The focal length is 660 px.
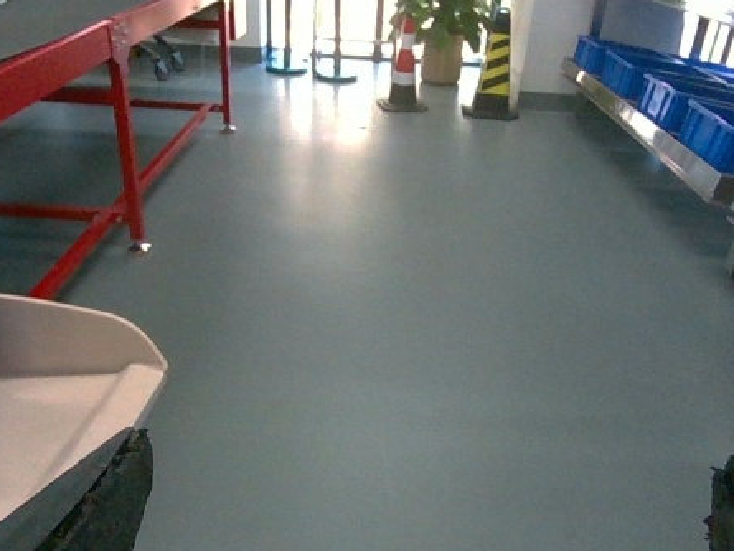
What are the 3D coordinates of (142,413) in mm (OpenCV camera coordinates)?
(-120, 74, 351)

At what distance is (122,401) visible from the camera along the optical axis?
314mm

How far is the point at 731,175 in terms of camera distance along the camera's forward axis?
7.769 ft

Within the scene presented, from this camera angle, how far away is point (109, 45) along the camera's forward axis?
6.266 ft

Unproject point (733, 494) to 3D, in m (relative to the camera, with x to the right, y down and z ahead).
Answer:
(0.051, 0.030, 0.093)

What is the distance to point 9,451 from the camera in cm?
29.9

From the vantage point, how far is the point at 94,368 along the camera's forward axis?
34.5cm

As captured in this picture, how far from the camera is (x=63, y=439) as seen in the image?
11.94 inches

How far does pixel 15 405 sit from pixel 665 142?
2.85 m

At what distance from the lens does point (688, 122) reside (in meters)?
2.64

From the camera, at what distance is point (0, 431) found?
31.0 cm

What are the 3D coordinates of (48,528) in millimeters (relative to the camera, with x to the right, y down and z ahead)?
(-36, 29, 74)

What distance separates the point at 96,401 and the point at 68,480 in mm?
262

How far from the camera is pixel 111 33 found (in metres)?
1.91
